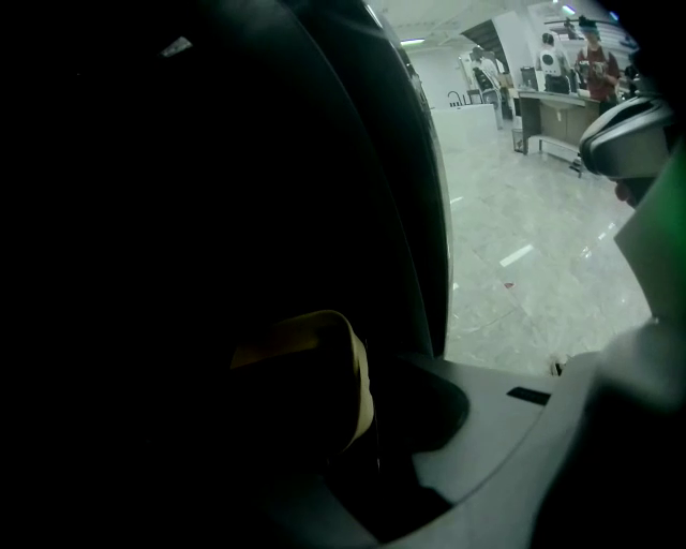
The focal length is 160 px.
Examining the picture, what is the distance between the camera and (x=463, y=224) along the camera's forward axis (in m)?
0.917

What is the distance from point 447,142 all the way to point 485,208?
191.3 cm

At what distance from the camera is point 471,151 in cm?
153.0

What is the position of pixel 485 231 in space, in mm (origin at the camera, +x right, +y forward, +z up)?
(855, 804, 253)

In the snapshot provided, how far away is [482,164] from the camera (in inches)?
49.29

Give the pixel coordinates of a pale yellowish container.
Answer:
(321, 370)

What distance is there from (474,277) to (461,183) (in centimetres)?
106.8

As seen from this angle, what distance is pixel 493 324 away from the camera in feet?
1.713

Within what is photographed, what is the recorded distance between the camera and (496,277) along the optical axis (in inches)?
24.53

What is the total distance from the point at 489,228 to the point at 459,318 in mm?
643

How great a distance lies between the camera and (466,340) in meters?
0.546

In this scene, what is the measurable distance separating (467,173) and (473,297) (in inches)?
56.62

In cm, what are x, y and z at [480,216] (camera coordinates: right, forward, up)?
(91.8, 88.7, 38.3)

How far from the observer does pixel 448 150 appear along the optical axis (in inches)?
71.21

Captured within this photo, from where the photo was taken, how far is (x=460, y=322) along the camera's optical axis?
23.74 inches
